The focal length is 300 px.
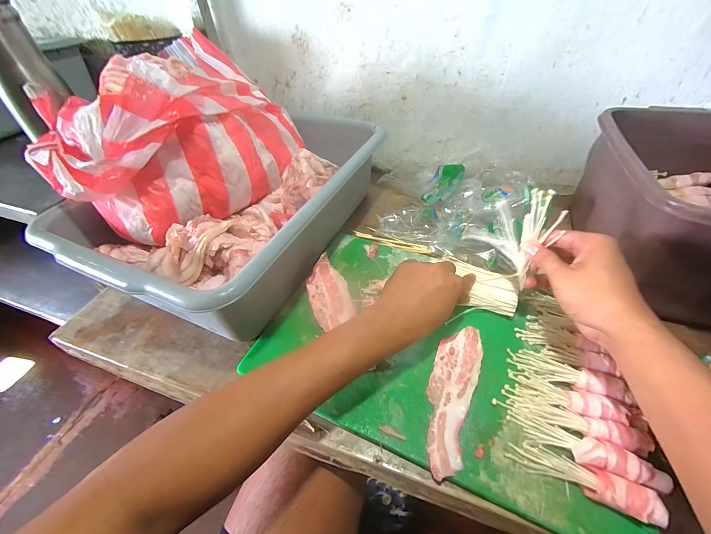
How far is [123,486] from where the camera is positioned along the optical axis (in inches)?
8.14

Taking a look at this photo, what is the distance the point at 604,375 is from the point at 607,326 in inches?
3.78

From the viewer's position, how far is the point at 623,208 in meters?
0.408

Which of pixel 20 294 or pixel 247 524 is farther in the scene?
pixel 20 294

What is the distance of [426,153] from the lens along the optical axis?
2.357ft

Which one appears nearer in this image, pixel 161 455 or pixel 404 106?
pixel 161 455

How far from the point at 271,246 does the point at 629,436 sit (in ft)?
1.373

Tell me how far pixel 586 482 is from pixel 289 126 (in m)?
0.692

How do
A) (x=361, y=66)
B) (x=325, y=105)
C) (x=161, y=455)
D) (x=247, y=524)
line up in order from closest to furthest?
(x=161, y=455) → (x=247, y=524) → (x=361, y=66) → (x=325, y=105)

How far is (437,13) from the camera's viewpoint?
54.8 centimetres

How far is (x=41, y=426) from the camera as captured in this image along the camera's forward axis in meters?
1.059

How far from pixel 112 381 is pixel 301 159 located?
1.303 m

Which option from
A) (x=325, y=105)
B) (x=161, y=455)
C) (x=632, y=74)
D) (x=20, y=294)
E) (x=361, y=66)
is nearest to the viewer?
(x=161, y=455)

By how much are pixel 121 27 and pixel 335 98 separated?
0.433 metres

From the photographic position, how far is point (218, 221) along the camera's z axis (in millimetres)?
460

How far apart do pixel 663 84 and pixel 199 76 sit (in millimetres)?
754

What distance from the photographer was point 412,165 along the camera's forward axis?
0.744 metres

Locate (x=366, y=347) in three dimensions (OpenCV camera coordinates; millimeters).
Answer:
(11, 83, 312)

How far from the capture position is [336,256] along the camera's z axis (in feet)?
1.739

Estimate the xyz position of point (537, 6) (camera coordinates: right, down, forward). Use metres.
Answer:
(0.295, -0.424, 0.493)

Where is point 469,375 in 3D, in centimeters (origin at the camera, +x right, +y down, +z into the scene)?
(13.6, 13.0, 36.3)

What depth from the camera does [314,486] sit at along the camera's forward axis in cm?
37.8

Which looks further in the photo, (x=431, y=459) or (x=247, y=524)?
(x=247, y=524)
